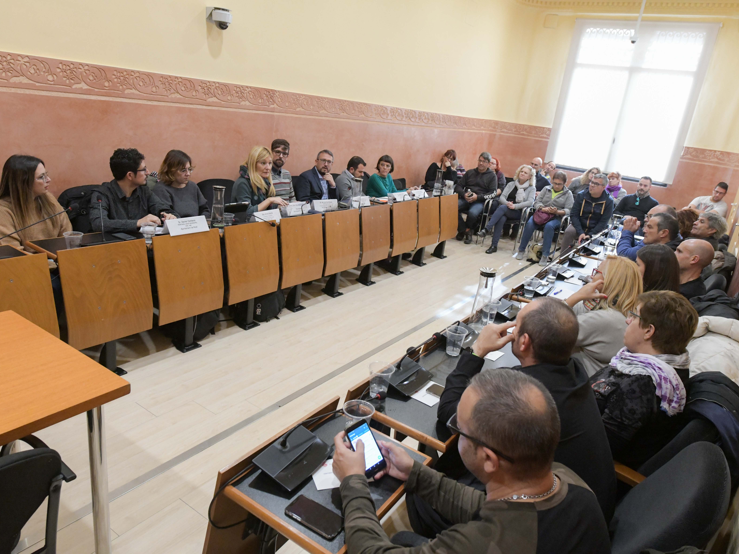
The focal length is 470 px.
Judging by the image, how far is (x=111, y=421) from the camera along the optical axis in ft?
7.91

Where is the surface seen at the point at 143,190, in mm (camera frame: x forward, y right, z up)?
(3255, -1561, 600)

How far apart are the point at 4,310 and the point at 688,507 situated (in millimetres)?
2675

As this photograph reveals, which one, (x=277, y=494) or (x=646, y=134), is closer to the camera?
(x=277, y=494)

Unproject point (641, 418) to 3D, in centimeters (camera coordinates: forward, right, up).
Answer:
(157, 92, -48)

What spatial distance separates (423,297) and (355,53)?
3.07m

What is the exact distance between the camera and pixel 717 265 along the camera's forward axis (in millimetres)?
3663

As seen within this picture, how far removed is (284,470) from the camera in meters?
1.27

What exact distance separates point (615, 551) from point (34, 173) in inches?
126

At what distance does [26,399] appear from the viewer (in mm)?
1271

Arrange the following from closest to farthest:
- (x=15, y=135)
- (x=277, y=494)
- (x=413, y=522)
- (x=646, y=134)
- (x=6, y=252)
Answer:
(x=277, y=494) → (x=413, y=522) → (x=6, y=252) → (x=15, y=135) → (x=646, y=134)

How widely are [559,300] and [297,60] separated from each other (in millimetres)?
4270

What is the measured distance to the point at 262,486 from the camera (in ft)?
4.09

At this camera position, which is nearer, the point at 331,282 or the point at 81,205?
the point at 81,205

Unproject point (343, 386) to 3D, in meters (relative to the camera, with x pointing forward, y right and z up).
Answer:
(2.90, -0.16, -0.68)

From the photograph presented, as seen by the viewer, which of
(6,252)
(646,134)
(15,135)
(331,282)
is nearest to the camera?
(6,252)

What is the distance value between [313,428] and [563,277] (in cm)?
257

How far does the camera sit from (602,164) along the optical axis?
8425 millimetres

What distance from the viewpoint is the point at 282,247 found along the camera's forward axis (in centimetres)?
357

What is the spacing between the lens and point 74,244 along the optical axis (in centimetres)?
254

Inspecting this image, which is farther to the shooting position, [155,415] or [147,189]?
[147,189]

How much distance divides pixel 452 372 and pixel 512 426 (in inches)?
25.6

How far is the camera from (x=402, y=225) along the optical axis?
16.0 ft
